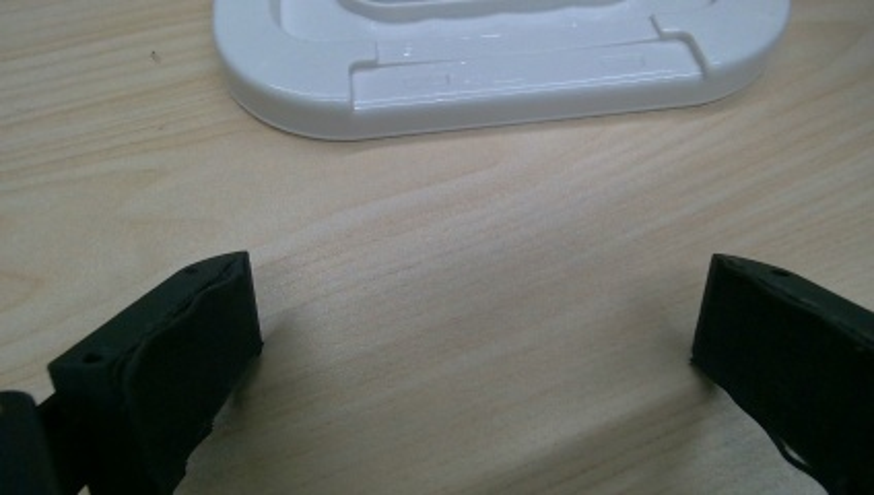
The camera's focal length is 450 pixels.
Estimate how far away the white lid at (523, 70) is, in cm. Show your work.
Real span: about 14.5 cm
Opposite edges: (225, 70), (759, 70)
Span in pixels = 759 - 225 = 534 px
Depth = focal length * real span / span in pixels = 450 * 14.5 / 534 = 12.2 cm
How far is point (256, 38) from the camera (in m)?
0.120
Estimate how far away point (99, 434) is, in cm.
5.6
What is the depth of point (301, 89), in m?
0.112
